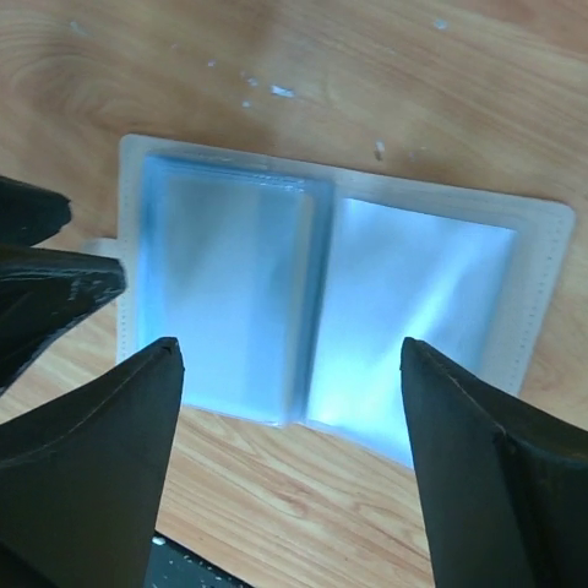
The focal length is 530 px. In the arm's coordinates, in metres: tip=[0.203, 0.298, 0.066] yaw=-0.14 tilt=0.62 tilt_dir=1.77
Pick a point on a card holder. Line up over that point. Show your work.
Card holder: pixel (301, 262)
Going straight down, the gripper lands at: (306, 304)
Error right in the image: about -0.002 m
Error up in the image: about 0.016 m
Image right, in the arm's axes = (cos(yaw), sin(yaw)) = (cos(-0.14), sin(-0.14)) = (0.990, -0.140)
Image up, in the arm's axes = (-sin(yaw), cos(yaw)) = (0.140, 0.990)
Move = error right * image right + error up * image up = -0.002 * (0.990, -0.140) + 0.016 * (0.140, 0.990) = (0.000, 0.016) m
Target = tip + move = (0.203, 0.298) + (0.000, 0.016) = (0.203, 0.314) m
Length of the move = sqrt(0.000^2 + 0.016^2) = 0.016 m
Already lined up (within 0.02 m)? 0.016 < 0.02, so yes
